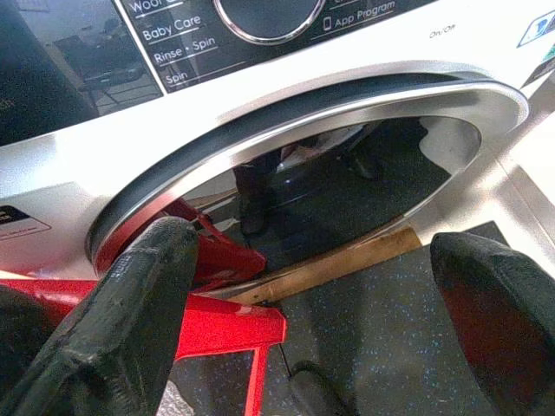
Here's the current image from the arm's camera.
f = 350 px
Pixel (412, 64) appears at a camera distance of 216 mm.
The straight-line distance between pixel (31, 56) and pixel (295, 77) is 120 mm.
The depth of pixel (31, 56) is 141 mm.
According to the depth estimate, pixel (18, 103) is 153 mm from the camera.
